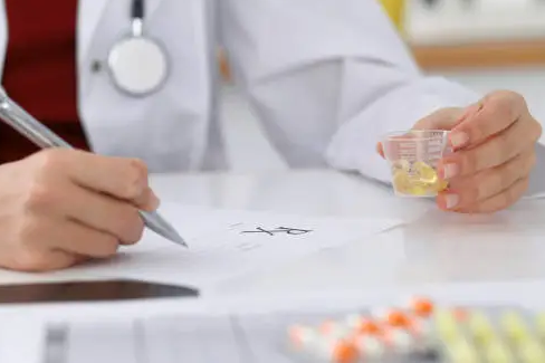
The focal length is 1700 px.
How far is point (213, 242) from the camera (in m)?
0.981
